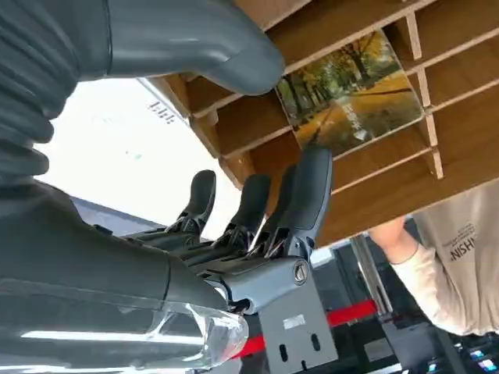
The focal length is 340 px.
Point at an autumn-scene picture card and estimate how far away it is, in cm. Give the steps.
Pixel: (351, 93)
Edges: (291, 127), (404, 71)
Apparent size = √((404 - 291)² + (127 - 71)²) = 126 px
Real size ≈ 5.6 cm
Distance from the camera = focal length · real size / apparent size = 340 · 5.6 / 126 = 15.1 cm
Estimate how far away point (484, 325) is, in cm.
74.9
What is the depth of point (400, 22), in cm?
14.2
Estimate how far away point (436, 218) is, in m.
0.85
